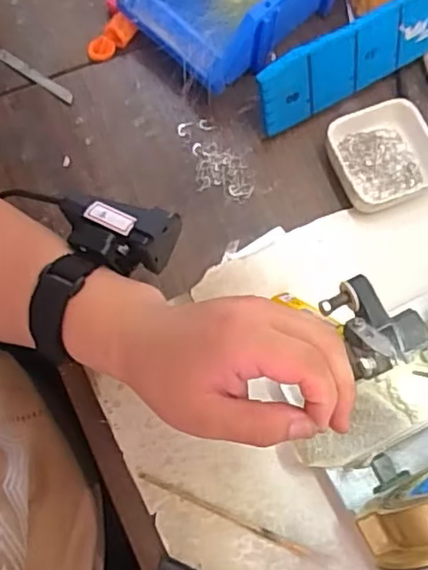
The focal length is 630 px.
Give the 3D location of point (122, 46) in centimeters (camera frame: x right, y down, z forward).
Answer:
(-7.9, -20.8, 57.0)

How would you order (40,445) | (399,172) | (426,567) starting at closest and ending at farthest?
1. (426,567)
2. (40,445)
3. (399,172)

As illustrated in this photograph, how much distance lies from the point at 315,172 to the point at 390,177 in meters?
0.07

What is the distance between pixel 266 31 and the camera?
20.26 inches

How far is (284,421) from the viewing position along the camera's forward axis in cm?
33.1

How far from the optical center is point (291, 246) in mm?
514

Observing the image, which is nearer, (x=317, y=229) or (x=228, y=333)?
(x=228, y=333)

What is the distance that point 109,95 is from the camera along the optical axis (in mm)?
561

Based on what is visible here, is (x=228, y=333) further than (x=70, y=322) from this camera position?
No

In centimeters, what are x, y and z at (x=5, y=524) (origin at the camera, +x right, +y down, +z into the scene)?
(-13.8, 16.0, 41.0)

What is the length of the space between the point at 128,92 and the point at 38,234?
0.19 metres

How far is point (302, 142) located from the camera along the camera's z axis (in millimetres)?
558

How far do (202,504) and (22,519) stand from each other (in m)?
0.13

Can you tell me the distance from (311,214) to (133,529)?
28.7 cm

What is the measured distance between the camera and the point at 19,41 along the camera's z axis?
57.1 centimetres

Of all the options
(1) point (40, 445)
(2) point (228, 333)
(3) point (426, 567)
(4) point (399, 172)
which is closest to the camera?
(3) point (426, 567)

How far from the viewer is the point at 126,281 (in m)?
0.41

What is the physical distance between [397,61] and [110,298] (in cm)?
35.7

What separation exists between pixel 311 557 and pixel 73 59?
17.94 inches

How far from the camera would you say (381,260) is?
52.2 centimetres

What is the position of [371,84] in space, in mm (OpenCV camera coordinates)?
(144, -179, 574)

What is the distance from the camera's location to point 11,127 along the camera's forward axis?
0.55 m

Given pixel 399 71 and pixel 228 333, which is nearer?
pixel 228 333
